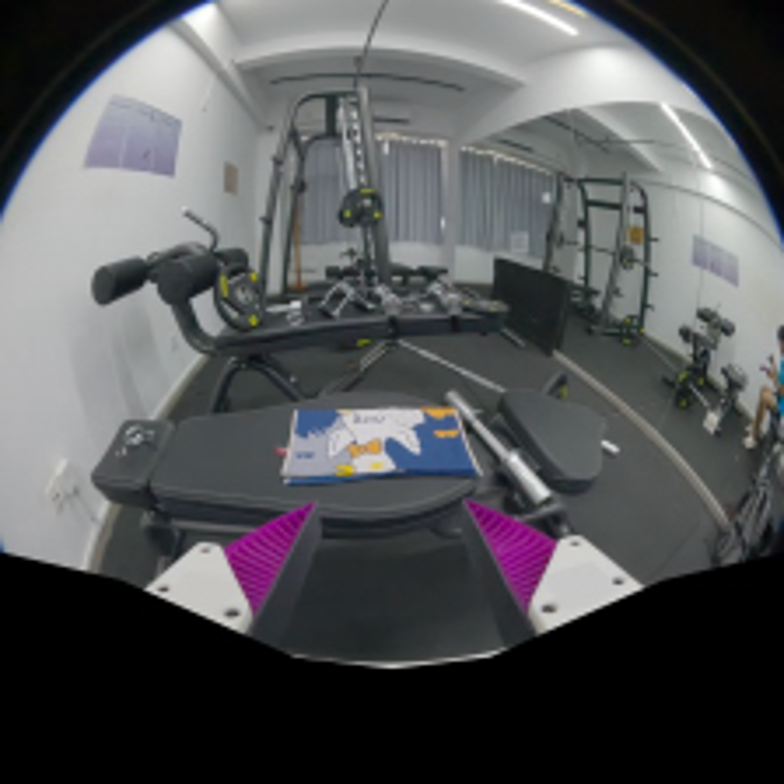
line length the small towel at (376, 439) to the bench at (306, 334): 57.6 centimetres
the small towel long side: 35.7 centimetres
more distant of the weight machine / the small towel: the weight machine
